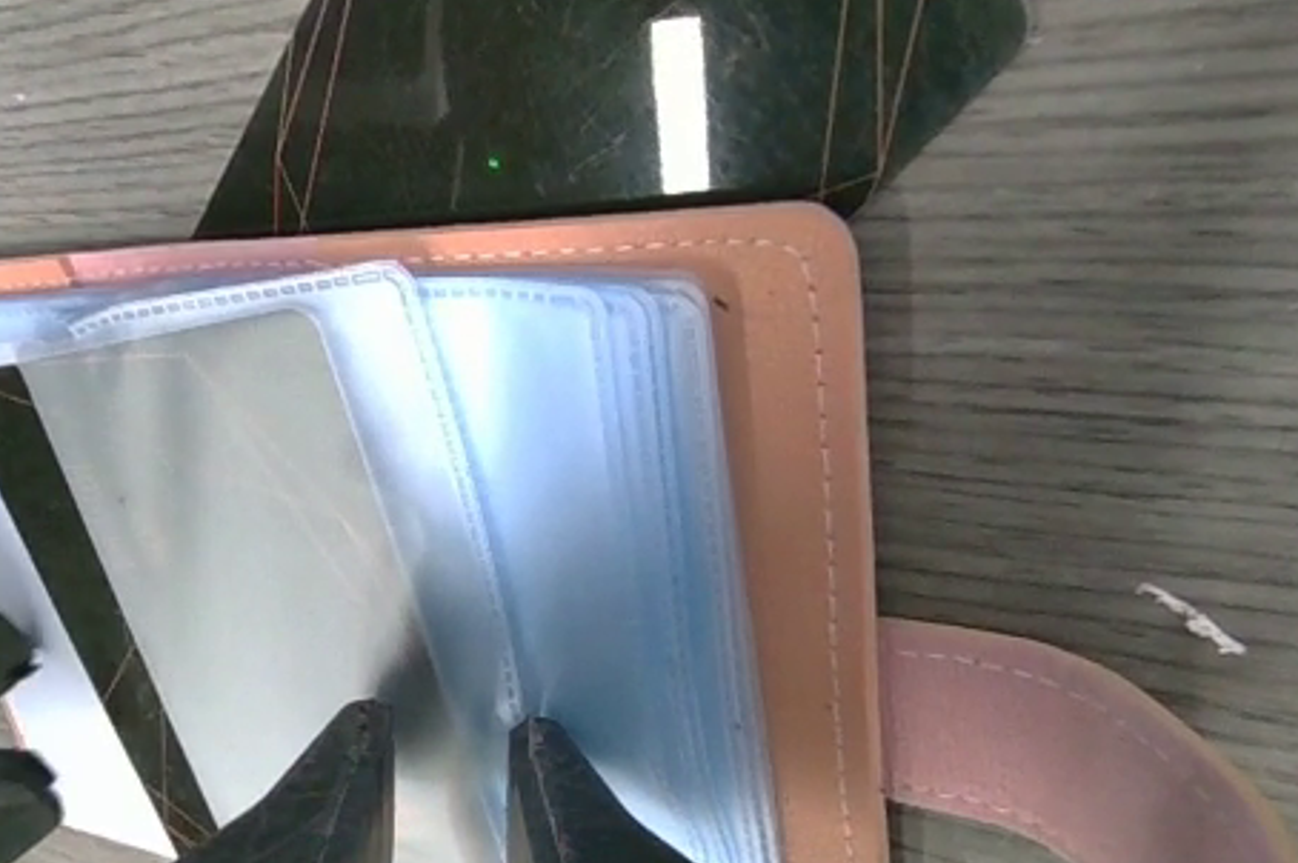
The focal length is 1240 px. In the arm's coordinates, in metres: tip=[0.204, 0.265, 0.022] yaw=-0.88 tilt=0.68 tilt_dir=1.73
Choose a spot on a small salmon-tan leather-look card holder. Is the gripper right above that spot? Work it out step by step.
Small salmon-tan leather-look card holder: pixel (967, 724)
Where the gripper would land: (460, 730)
Gap right in the picture: about 0.054 m
Gap up in the picture: about 0.020 m
Picture right, in the arm's axes = (cos(yaw), sin(yaw)) = (cos(-0.88), sin(-0.88)) = (0.637, -0.771)
Picture up, in the arm's axes = (-sin(yaw), cos(yaw)) = (0.771, 0.637)
Move = gap right * picture right + gap up * picture up = 0.054 * (0.637, -0.771) + 0.020 * (0.771, 0.637) = (0.050, -0.029) m
Goal = tip + move = (0.204, 0.265) + (0.050, -0.029) = (0.254, 0.236) m
Distance to move = sqrt(0.050^2 + (-0.029)^2) = 0.058 m
Lined up (within 0.02 m)? 0.058 >= 0.02, so no
